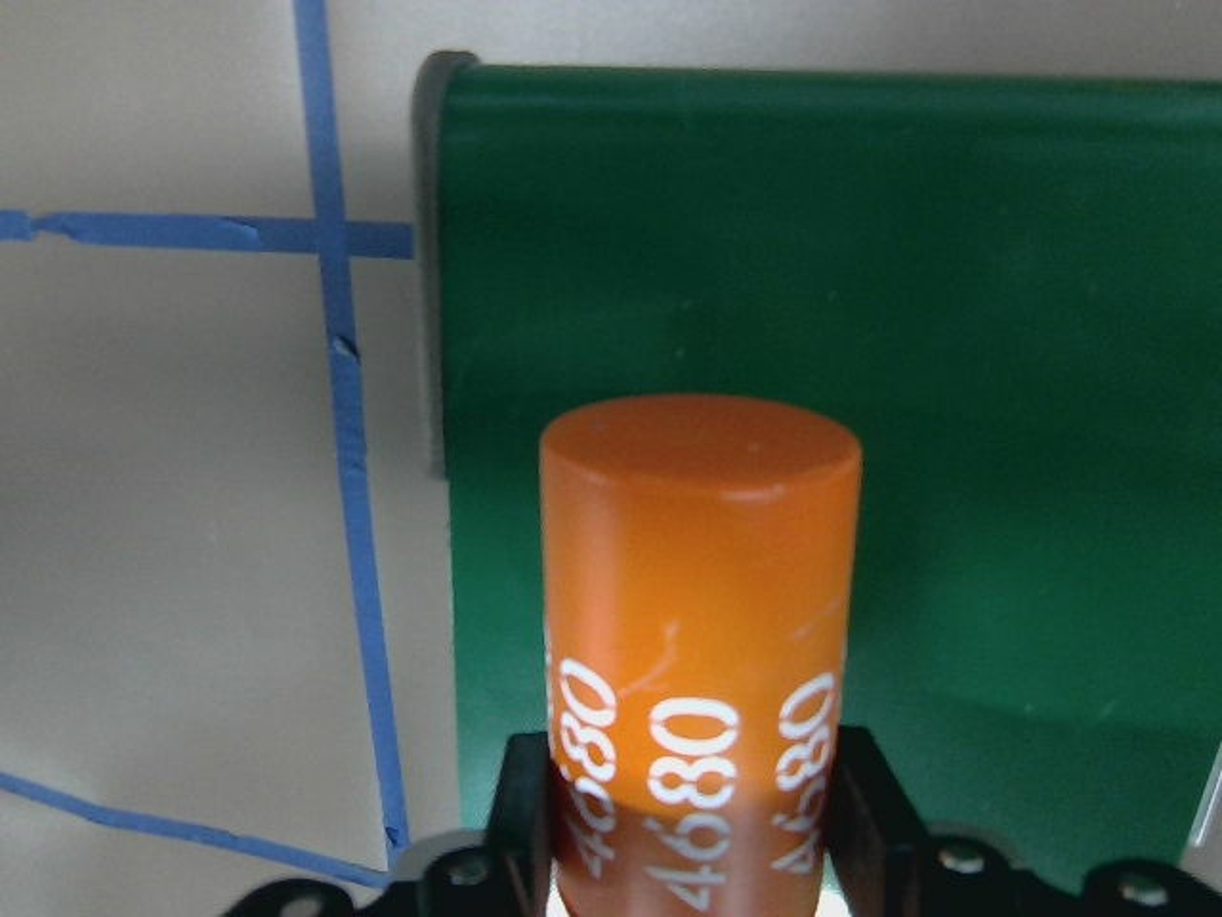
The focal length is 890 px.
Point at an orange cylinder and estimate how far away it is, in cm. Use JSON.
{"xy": [701, 511], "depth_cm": 11.2}
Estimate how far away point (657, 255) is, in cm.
15.6
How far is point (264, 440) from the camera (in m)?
0.284
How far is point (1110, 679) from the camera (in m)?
0.159
